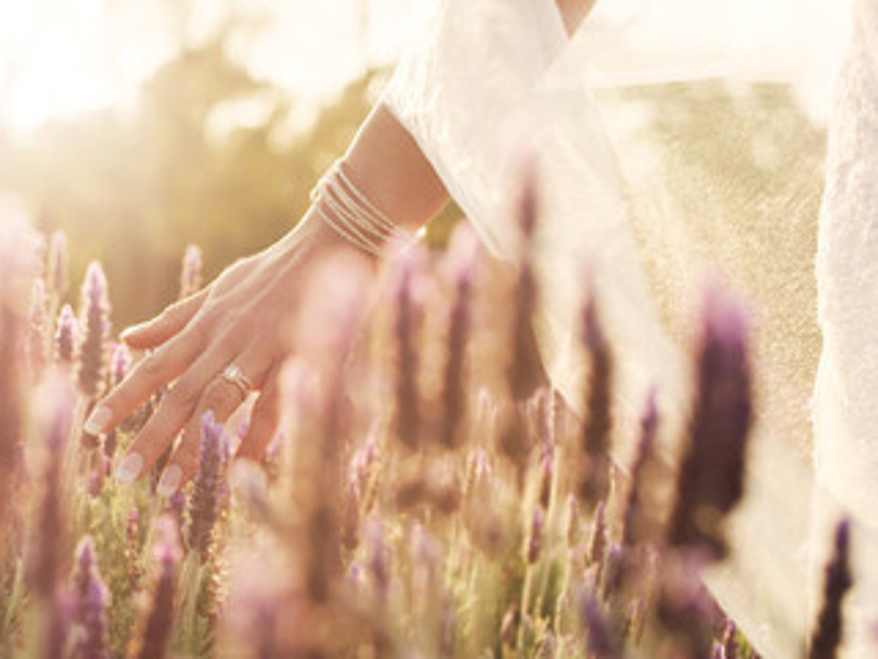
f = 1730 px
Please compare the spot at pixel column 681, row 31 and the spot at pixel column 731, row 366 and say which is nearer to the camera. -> spot at pixel column 731, row 366
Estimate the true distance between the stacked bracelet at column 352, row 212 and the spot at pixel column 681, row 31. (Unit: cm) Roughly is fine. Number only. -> 21
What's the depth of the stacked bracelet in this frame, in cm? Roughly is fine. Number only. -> 96
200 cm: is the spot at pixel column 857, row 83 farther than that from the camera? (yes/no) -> no
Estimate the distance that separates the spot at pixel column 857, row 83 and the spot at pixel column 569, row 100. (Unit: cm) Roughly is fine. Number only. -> 15
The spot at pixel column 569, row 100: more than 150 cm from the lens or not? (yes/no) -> no
